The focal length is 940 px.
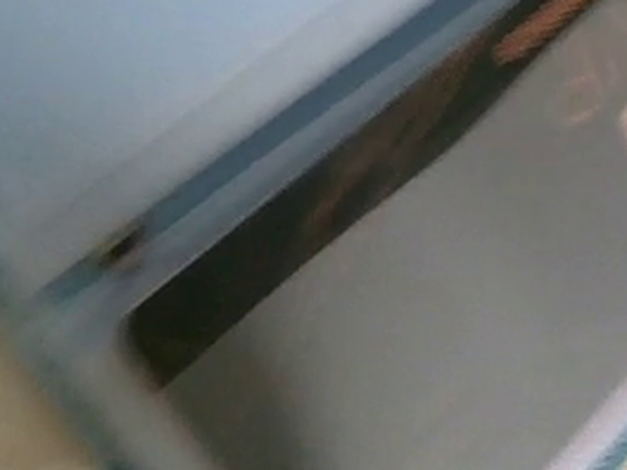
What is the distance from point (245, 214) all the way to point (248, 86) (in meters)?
0.01

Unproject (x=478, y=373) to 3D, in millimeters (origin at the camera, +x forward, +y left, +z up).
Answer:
(121, -22, -18)

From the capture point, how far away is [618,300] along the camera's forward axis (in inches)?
5.23

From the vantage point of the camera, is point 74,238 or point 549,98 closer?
point 74,238

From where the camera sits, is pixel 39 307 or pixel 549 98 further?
pixel 549 98

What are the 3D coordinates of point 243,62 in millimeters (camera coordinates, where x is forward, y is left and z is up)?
(102, 8, 19)

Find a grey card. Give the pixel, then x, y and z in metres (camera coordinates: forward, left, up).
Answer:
(488,309), at (0.120, -0.023, -0.010)

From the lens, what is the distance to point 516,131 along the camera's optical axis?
11.7 centimetres

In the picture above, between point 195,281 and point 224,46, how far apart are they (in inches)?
1.00

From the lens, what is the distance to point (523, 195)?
12.0cm

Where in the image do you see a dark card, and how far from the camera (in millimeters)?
[393, 155], 108 millimeters

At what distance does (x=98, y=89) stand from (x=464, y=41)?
45 millimetres

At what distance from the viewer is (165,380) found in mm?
98

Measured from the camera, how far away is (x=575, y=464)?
0.13 metres

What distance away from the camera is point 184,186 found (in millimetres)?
101

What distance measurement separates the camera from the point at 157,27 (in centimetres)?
9.6

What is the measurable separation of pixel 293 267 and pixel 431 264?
0.02m

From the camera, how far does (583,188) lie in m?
0.12
